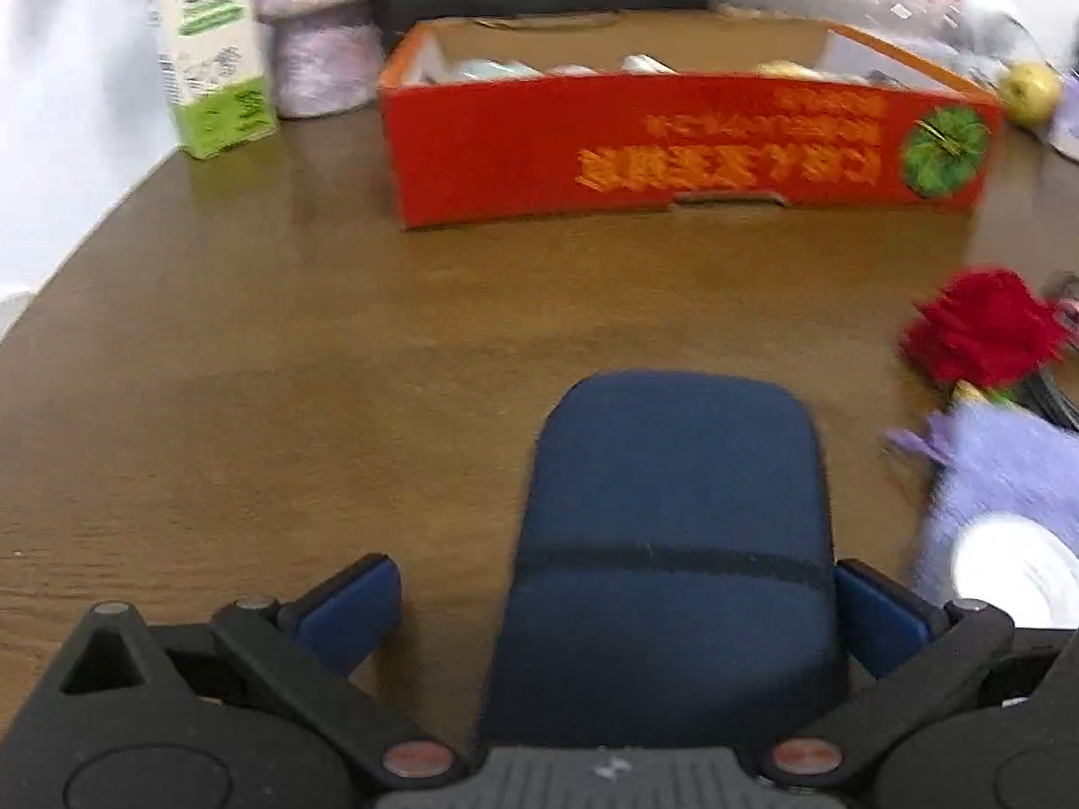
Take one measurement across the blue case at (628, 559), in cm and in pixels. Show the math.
Actual size: about 6.7 cm
Edges: (514, 558), (833, 561)
Size in pixels = sqrt((833 - 514)^2 + (561 - 558)^2) = 319 px
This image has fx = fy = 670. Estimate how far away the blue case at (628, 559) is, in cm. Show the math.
Depth = focal length * actual size / size in pixels = 670 * 6.7 / 319 = 14.1 cm
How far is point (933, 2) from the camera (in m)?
0.536
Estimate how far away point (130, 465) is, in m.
0.182
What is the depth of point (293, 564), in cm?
15.8
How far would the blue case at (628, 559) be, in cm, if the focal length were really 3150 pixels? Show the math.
Depth = focal length * actual size / size in pixels = 3150 * 6.7 / 319 = 66.2 cm
